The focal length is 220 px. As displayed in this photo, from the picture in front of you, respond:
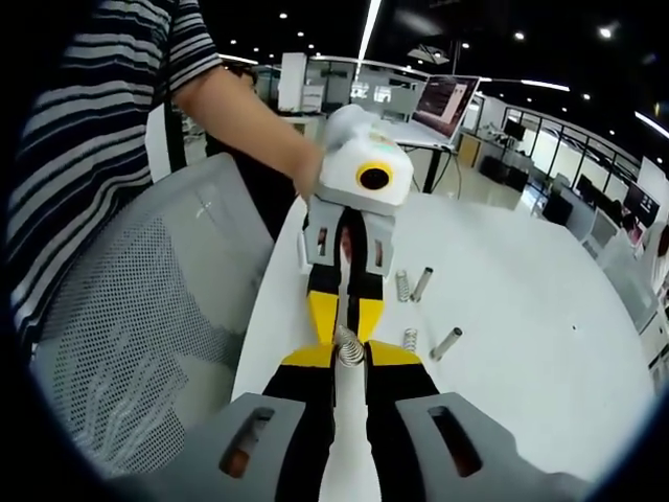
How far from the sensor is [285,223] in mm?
416

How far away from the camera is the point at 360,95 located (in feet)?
13.869

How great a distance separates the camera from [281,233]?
390 mm

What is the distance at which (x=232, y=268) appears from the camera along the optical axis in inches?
10.57

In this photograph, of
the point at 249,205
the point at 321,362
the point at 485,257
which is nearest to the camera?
the point at 321,362

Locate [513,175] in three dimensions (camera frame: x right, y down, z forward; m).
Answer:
(3.650, -1.577, 3.522)

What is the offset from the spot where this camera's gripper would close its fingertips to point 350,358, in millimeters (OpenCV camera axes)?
(0, 0, -11)

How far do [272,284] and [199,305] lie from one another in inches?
4.34

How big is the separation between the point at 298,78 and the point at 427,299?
18.189 ft

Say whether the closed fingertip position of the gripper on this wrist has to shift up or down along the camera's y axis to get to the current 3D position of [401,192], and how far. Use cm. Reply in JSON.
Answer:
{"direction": "up", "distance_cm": 10.7}

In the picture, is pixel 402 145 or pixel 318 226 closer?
pixel 318 226

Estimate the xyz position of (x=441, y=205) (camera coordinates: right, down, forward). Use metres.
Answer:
(0.272, -0.120, 0.565)

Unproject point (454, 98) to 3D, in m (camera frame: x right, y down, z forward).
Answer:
(0.345, -0.467, 0.510)

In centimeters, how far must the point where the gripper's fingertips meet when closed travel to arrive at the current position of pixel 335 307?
3.8

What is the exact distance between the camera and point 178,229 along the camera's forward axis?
7.68 inches

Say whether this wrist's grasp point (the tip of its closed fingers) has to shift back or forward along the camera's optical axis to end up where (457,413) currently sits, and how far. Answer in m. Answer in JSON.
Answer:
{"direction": "back", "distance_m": 0.081}

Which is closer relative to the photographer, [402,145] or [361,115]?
[361,115]

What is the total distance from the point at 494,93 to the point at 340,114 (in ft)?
20.830

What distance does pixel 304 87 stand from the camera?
412.9cm

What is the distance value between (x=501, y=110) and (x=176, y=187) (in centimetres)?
644.3

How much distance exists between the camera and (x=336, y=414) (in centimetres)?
17.0

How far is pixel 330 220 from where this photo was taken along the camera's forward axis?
7.33 inches

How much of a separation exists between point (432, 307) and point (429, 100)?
2.483ft

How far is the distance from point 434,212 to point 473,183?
11.915ft

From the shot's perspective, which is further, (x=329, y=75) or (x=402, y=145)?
(x=329, y=75)

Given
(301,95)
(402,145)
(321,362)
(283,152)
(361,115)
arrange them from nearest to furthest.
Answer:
(321,362)
(361,115)
(283,152)
(402,145)
(301,95)

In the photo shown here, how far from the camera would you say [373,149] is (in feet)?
0.488
